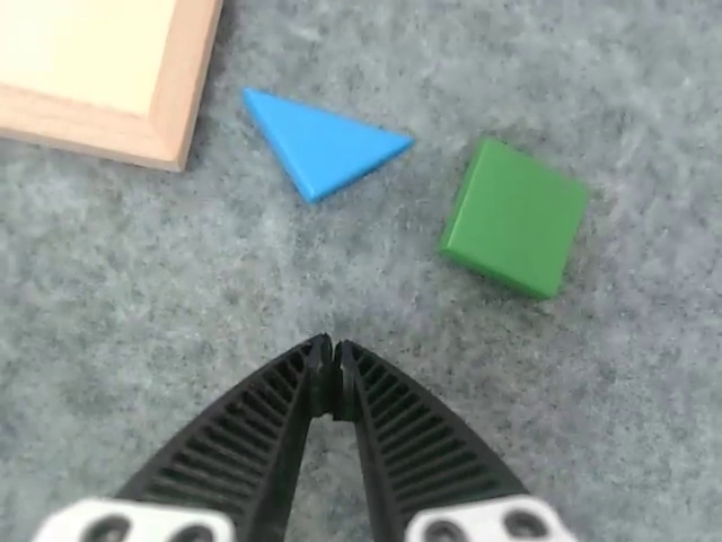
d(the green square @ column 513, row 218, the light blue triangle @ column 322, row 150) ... 5.7 centimetres
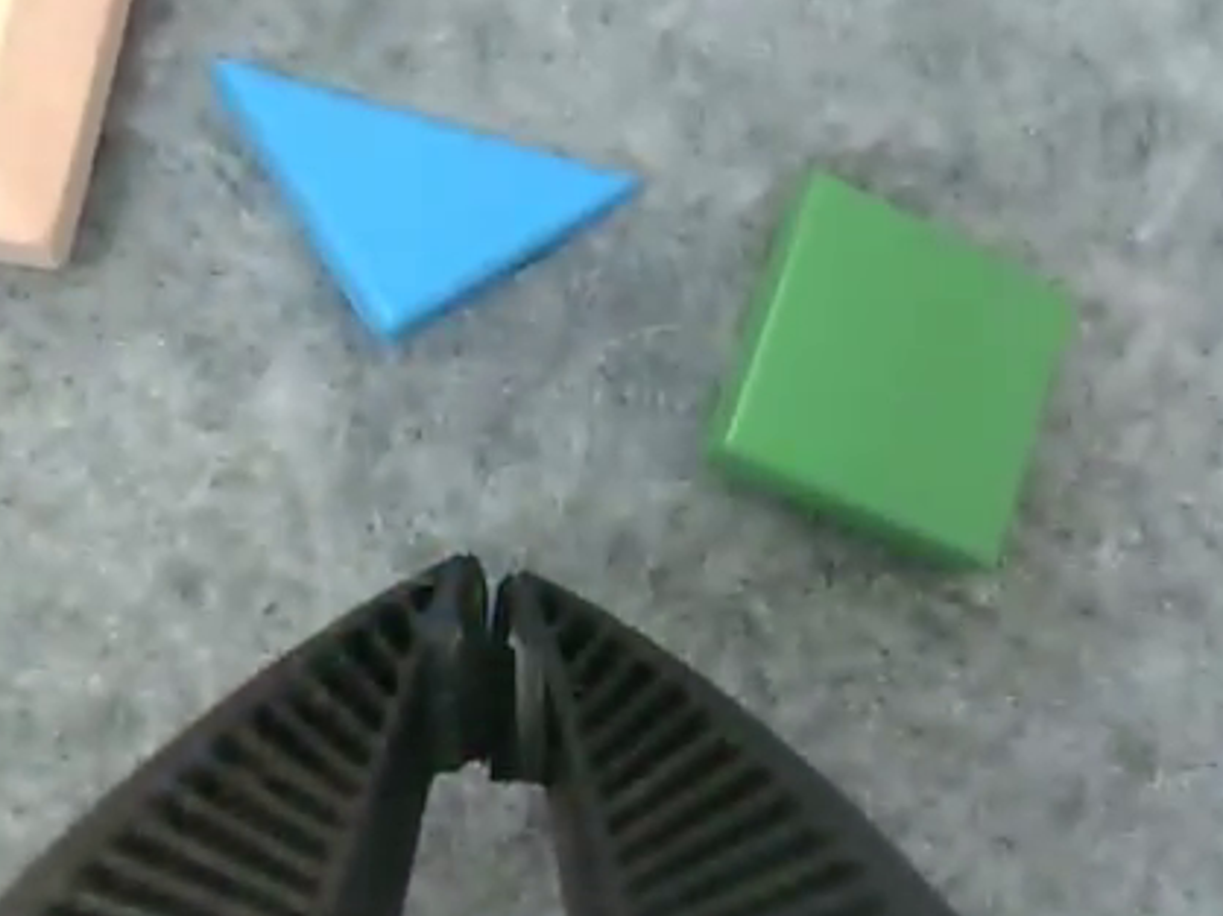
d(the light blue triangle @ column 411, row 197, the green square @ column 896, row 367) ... 5.8 centimetres
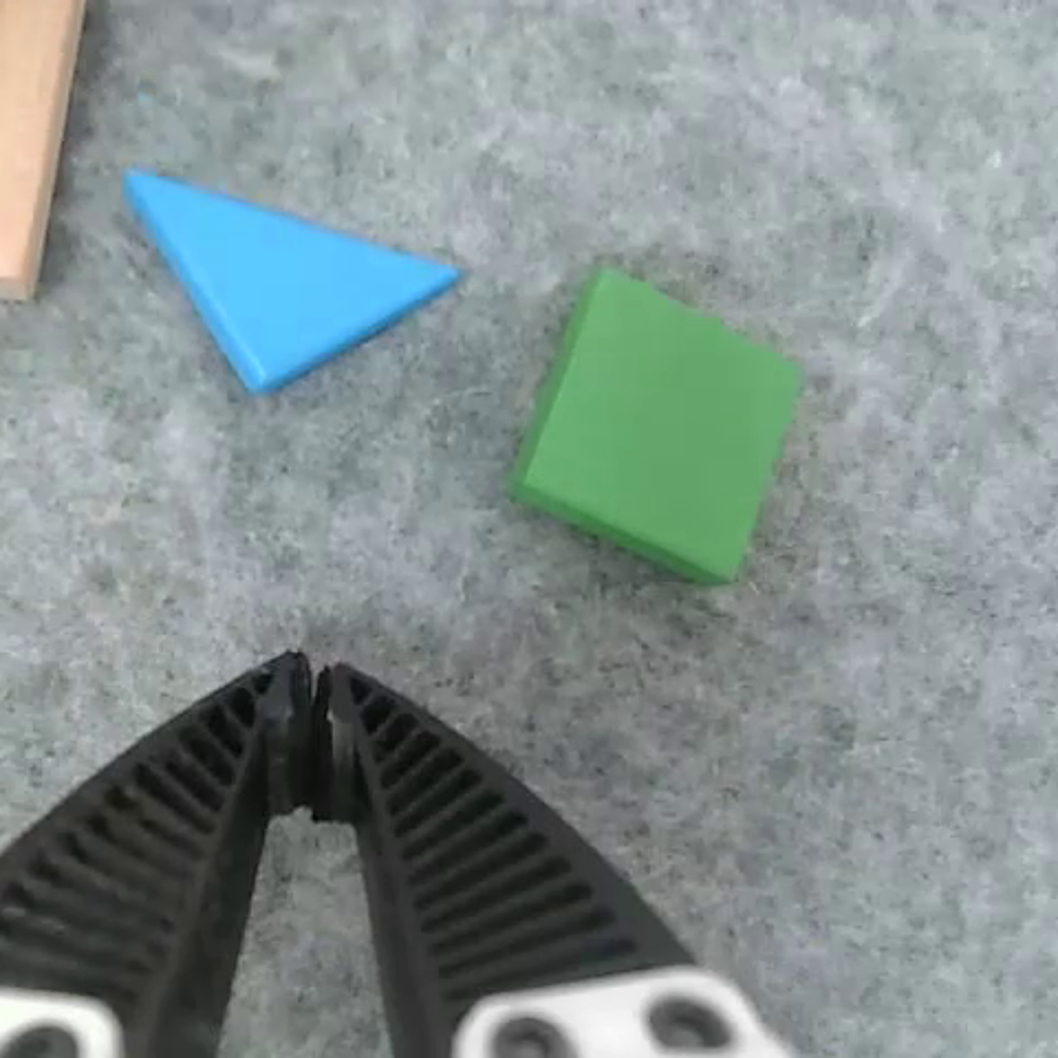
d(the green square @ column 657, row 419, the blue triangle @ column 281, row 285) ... 5.7 centimetres
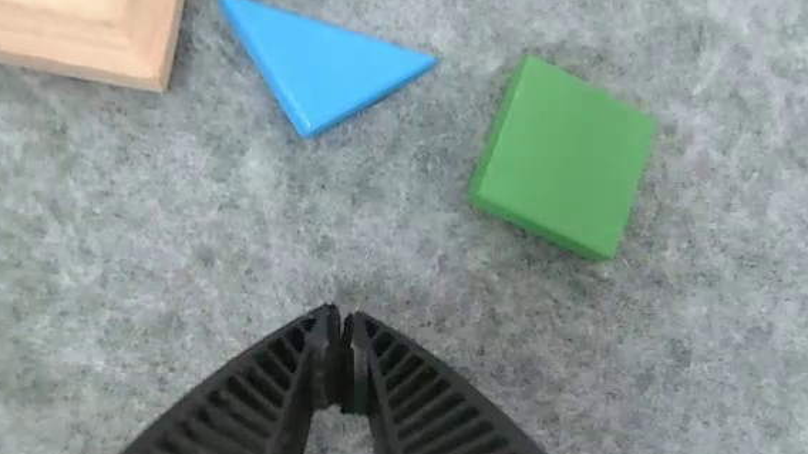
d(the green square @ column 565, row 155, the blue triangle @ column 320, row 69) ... 5.7 centimetres
